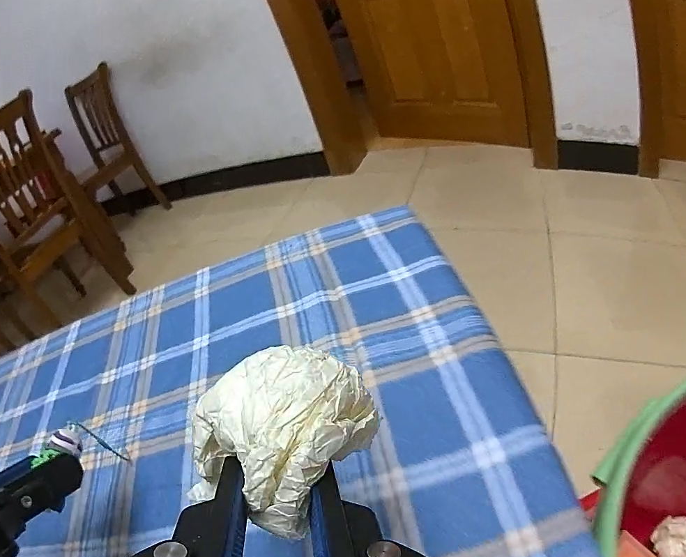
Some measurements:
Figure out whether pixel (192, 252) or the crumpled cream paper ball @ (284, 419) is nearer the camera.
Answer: the crumpled cream paper ball @ (284, 419)
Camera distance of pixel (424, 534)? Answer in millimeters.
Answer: 155 mm
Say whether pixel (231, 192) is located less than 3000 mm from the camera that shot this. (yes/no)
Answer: yes
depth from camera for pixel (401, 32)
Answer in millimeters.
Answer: 1712 mm
